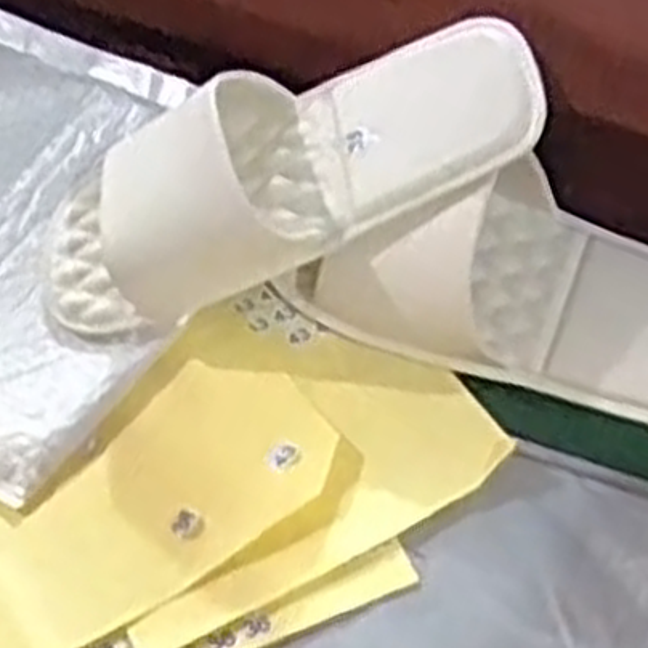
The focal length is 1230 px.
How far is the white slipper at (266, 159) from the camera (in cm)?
53.8
